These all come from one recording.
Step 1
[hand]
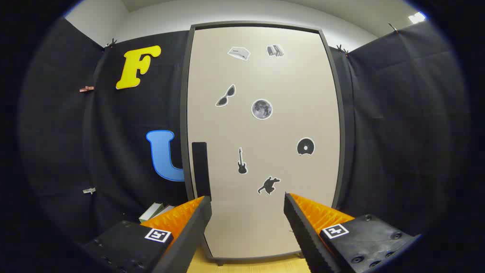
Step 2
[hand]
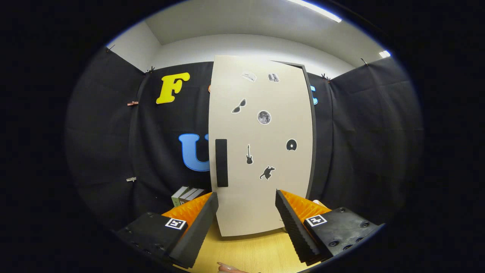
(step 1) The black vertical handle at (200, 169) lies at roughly 29.5 cm from the camera.
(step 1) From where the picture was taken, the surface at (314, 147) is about 30.7 cm away.
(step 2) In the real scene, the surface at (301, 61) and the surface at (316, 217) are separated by 156.1 cm, point to point.
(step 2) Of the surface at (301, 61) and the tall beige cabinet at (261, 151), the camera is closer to the tall beige cabinet at (261, 151).
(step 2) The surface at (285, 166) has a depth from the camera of 34.2 cm.
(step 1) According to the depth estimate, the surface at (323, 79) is 30.4 cm from the camera.
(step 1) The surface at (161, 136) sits 73.7 cm from the camera.
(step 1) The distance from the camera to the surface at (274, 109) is 30.1 cm.
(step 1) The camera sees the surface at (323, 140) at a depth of 30.8 cm.
